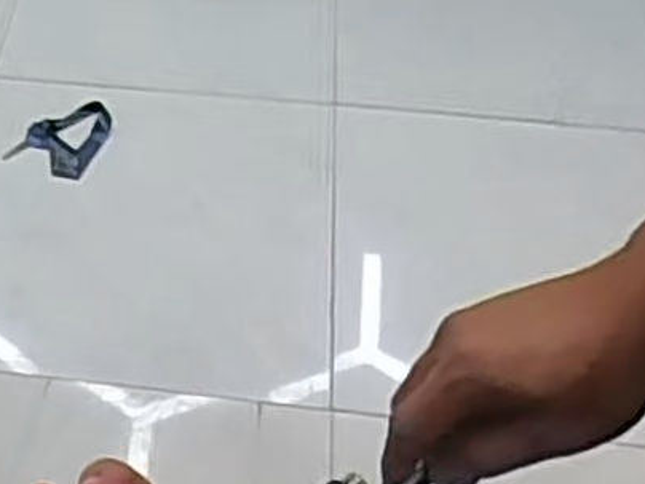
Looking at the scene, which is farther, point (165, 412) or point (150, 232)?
point (150, 232)

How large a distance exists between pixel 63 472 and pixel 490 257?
0.877 metres

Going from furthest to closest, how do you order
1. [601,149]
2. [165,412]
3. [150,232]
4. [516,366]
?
[601,149], [150,232], [165,412], [516,366]

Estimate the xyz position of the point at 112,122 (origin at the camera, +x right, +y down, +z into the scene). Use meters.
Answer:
(-0.344, -0.198, 1.755)

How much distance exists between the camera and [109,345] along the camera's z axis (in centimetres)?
174.4

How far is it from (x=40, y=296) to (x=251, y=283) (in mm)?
362

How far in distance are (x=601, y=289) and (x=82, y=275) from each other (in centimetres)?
135.4

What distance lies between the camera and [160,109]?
1.805 metres

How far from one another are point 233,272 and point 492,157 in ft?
1.586

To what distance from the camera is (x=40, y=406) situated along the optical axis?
4.788 ft

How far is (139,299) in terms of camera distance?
1.774m

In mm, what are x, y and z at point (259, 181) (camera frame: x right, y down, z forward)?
(-108, -103, 1853)

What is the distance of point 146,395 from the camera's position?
150.9 centimetres

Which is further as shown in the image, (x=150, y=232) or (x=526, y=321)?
(x=150, y=232)

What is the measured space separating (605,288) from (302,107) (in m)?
1.427

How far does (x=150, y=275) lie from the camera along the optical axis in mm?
1787

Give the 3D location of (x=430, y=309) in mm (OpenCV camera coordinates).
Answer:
(179, 116, 1967)

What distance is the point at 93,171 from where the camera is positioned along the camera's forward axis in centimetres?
174.3

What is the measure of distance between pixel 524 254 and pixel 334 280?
1.103ft

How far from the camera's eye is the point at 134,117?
178.9cm

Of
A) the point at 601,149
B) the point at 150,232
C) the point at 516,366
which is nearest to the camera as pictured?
the point at 516,366

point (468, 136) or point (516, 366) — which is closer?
point (516, 366)

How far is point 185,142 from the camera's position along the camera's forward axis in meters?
1.812
